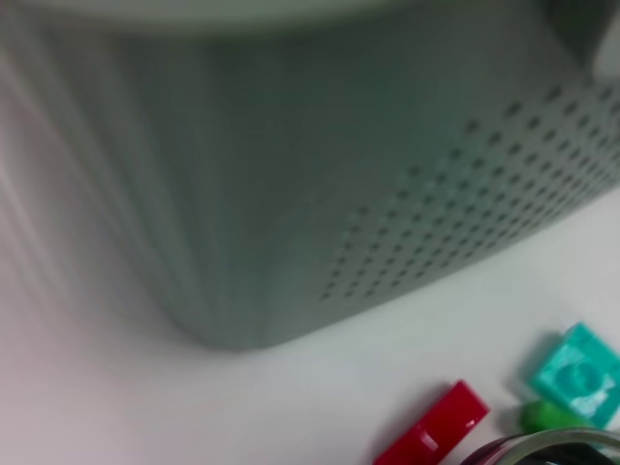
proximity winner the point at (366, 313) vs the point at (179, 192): the point at (179, 192)
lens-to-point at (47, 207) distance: 0.252m
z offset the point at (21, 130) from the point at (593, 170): 0.066m
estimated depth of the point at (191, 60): 0.071m
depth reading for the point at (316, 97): 0.086m
